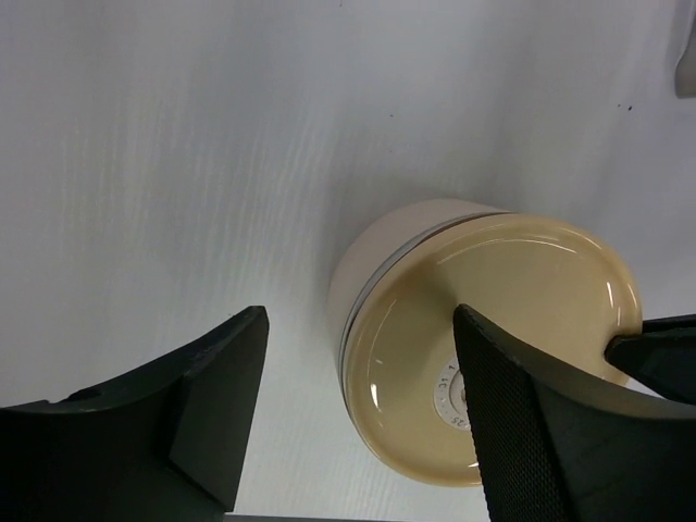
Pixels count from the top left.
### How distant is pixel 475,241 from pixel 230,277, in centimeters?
11.8 centimeters

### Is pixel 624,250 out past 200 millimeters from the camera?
yes

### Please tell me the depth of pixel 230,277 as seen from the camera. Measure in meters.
0.203 meters

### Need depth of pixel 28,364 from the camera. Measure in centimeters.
19.8 centimeters

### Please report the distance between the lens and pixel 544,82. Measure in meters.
0.205 meters

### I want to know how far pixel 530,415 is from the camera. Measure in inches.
3.2 inches

